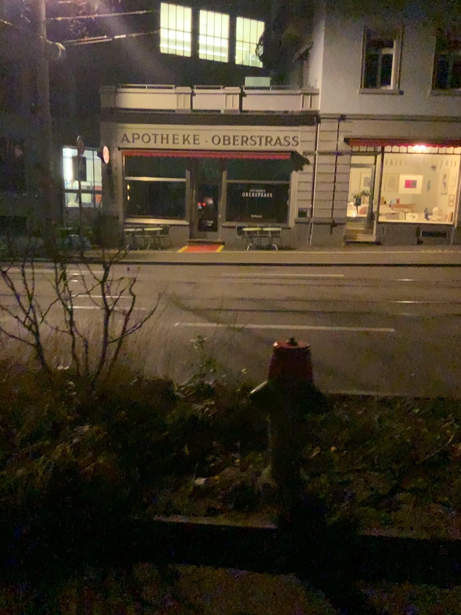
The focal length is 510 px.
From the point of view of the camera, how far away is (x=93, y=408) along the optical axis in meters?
3.01

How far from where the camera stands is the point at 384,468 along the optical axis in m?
2.70

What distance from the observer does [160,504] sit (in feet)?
8.00

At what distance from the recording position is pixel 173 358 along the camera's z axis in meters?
3.48

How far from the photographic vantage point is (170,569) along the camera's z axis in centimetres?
213

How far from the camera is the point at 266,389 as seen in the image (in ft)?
7.87

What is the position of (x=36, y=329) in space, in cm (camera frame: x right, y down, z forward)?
(-112, 16, 297)

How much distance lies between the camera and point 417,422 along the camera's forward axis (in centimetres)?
314

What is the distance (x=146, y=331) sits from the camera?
11.6 ft

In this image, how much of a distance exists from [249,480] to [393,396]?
1441mm

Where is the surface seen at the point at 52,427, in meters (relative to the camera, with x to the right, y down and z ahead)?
(-1.01, 0.72, 2.92)

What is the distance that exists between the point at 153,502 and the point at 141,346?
1270 millimetres

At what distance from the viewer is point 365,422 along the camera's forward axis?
10.5ft

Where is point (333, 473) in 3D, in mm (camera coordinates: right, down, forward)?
(535, 885, 2629)

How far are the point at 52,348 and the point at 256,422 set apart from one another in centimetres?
142
